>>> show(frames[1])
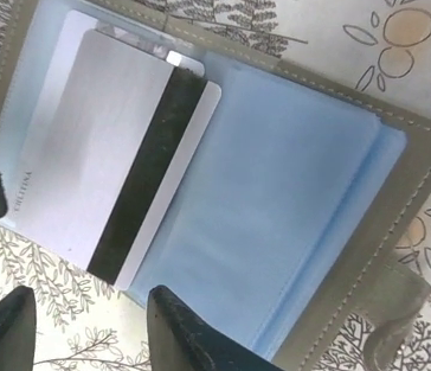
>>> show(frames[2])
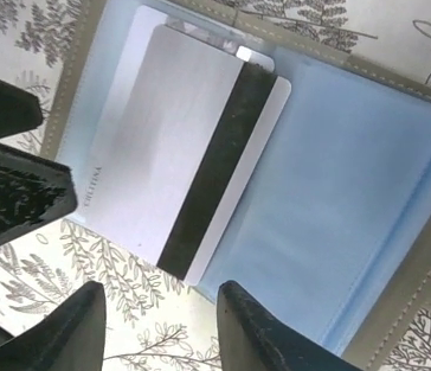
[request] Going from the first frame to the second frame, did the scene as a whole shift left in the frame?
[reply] No
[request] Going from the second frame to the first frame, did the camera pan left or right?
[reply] Right
